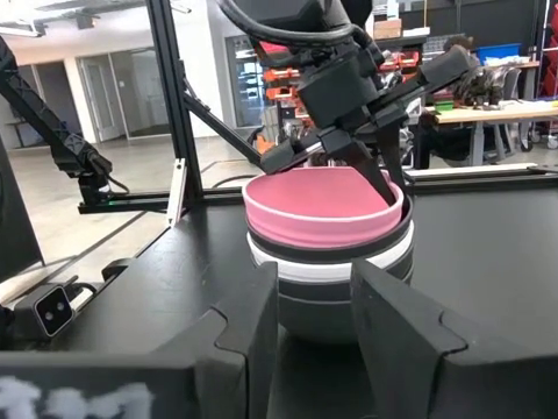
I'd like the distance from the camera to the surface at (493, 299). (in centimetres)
40 cm.
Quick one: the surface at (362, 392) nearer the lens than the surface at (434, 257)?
Yes.
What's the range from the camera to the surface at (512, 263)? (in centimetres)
47 cm.
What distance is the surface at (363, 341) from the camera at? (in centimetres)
9 cm.
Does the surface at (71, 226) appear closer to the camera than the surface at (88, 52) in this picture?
Yes.
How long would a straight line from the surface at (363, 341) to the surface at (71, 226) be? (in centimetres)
381 cm.
